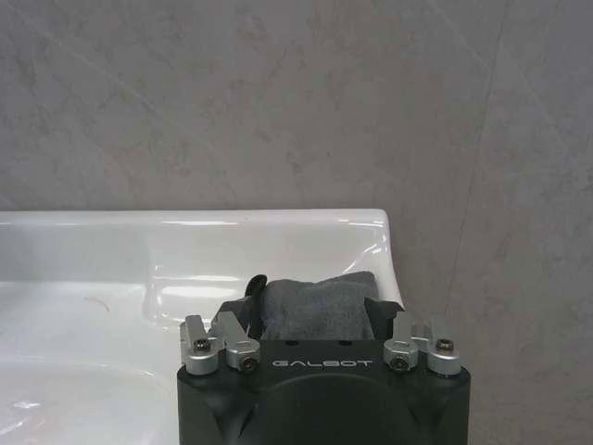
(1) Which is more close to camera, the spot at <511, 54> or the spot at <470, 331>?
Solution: The spot at <511, 54>.
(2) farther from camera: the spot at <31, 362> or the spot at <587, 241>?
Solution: The spot at <587, 241>.
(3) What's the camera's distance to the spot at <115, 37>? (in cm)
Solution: Roughly 26.9 cm.
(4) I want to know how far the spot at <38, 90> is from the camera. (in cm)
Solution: Roughly 29.0 cm.
